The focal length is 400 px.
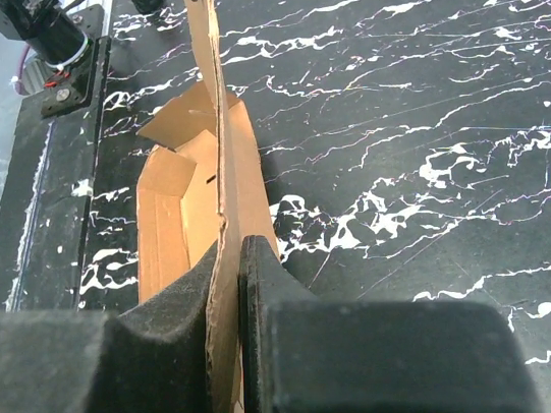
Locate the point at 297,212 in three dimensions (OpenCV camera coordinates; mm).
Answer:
(18, 4, 328)

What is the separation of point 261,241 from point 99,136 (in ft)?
1.25

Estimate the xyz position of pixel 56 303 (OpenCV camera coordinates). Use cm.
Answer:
(-20.2, 9.0, 36.2)

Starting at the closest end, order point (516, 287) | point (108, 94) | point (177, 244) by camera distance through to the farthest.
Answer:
point (516, 287), point (177, 244), point (108, 94)

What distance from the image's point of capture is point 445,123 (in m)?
0.33

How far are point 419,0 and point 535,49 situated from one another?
12.0 centimetres

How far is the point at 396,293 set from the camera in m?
0.28

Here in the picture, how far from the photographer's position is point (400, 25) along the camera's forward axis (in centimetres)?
38.5

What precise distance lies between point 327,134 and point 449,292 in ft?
0.53

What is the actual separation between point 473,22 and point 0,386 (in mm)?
428

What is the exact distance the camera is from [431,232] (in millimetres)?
291

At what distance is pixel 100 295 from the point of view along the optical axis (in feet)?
1.14

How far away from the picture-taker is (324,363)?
0.03 meters

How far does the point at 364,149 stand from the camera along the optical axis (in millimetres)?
337

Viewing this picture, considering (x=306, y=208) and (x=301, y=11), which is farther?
(x=301, y=11)

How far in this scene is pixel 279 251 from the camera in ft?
1.04

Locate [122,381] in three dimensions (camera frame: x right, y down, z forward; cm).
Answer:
(-1.7, 1.9, 4.3)

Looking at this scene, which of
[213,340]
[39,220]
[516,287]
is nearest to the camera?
[213,340]

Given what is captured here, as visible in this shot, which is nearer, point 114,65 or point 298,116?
point 298,116

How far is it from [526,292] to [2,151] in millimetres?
565

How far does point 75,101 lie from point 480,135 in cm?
44.3

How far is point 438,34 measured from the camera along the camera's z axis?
1.209 feet

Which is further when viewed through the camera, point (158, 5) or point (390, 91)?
point (158, 5)
